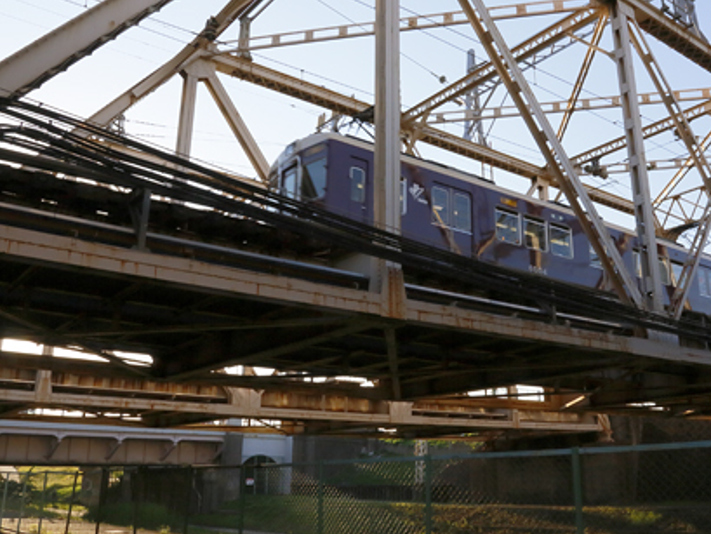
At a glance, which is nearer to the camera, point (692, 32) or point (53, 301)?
point (53, 301)

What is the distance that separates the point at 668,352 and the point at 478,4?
22.8 ft

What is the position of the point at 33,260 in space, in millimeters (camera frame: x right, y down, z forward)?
(-3220, -78, 8312)

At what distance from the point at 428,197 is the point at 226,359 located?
5.11 m

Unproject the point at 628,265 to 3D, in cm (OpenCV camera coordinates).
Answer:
(710, -4, 2033)

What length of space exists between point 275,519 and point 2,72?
8.04m

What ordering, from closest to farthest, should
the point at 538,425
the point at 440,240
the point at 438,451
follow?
the point at 440,240
the point at 538,425
the point at 438,451

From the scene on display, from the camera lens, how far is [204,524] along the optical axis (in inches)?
540

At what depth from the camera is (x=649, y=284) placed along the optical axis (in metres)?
14.4

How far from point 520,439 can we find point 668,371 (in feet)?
71.4

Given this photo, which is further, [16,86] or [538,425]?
[538,425]

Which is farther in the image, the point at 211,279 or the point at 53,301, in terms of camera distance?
the point at 53,301

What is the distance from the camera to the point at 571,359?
1441 cm

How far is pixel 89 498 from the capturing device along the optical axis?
1763cm

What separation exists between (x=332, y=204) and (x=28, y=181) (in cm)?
557

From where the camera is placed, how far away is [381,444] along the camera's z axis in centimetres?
6485

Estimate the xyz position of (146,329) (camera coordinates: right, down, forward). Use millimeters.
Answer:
(-3013, 899, 11928)

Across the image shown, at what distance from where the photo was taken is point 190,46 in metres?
17.9

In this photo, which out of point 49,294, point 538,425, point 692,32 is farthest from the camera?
point 538,425

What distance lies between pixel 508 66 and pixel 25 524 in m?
15.8

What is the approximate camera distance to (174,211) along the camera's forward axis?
10971mm

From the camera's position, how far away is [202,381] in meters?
15.8

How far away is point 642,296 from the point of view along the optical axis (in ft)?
46.8
